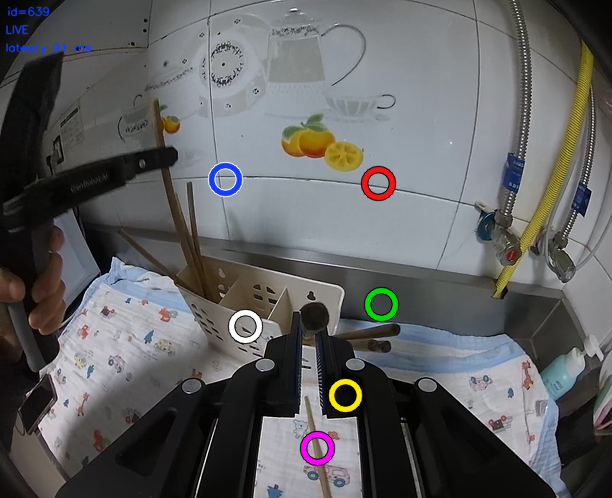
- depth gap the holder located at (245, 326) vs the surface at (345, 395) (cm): 16.4
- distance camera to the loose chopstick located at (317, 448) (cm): 21.9
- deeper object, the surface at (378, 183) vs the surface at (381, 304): surface at (381, 304)
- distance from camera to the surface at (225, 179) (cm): 31.3
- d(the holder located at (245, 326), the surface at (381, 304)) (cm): 21.1
